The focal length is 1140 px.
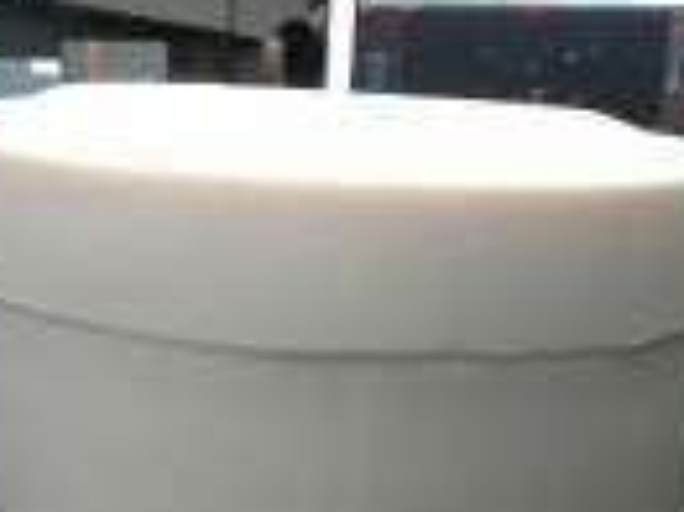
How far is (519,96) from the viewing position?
6.522ft

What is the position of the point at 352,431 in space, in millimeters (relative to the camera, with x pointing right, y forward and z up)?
(0, 64, -10)

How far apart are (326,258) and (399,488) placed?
0.046ft

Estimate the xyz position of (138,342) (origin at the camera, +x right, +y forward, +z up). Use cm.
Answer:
(-1.2, 6.4, -0.5)

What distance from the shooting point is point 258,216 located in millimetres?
61

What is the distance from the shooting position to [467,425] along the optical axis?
6.5cm

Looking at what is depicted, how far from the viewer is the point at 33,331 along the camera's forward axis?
67mm

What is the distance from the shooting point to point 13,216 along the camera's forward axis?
2.61 inches

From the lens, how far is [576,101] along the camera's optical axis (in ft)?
6.493

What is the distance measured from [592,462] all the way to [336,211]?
0.023m

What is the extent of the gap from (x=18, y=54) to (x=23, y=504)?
5332 millimetres

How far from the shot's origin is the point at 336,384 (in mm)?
63

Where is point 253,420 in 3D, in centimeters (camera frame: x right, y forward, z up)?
(-0.5, 6.3, -0.9)

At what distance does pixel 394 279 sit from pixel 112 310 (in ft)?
0.052

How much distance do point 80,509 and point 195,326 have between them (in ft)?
0.049

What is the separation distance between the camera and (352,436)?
6.4 centimetres

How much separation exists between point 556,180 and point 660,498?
2.5 centimetres

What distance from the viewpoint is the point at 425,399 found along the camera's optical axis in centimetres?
6.4
